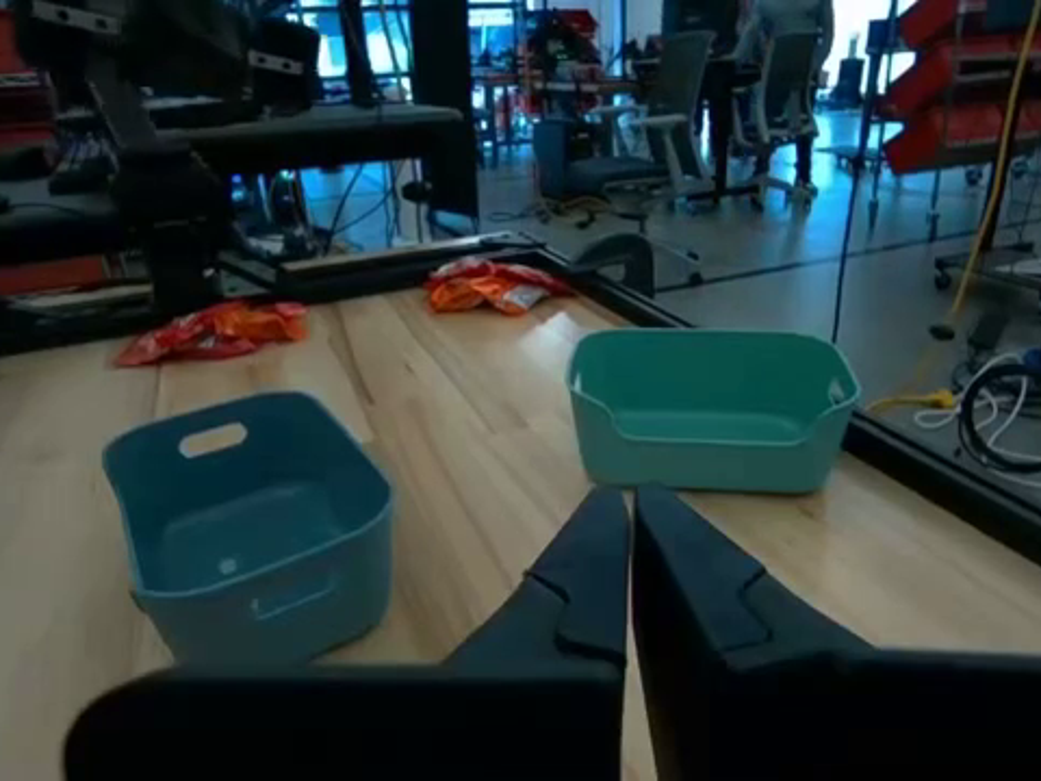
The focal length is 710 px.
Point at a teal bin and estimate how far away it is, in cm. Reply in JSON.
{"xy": [712, 408], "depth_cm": 45.8}
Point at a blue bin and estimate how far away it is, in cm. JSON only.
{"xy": [259, 517], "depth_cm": 38.0}
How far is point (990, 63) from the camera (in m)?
3.26
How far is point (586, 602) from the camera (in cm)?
6.9
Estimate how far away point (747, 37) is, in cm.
369.7
